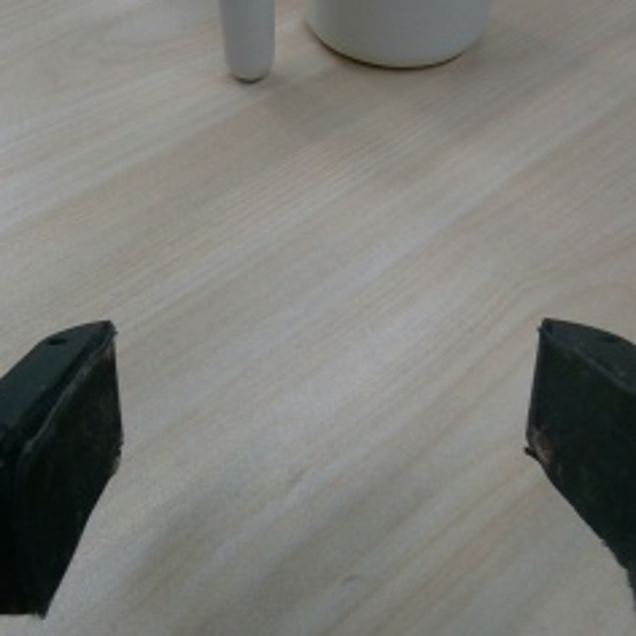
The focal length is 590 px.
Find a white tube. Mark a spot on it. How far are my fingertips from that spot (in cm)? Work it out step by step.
Where the fingertips would meet: at (330, 351), depth ~ 11.4 cm
White tube: at (246, 39), depth ~ 19.6 cm
Ahead = object depth - fingertip depth = 19.6 - 11.4 = 8.2 cm
Right of the fingertips ~ -2.1 cm
Down from the fingertips ~ -10.0 cm
Distance = sqrt(ahead**2 + right**2 + down**2) = sqrt(8.2**2 + (-2.1)**2 + (-10.0)**2) = 13.1 cm
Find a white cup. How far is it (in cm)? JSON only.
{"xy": [397, 28], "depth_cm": 20.1}
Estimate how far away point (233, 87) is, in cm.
20.9
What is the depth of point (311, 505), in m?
0.126
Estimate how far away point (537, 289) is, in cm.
16.1
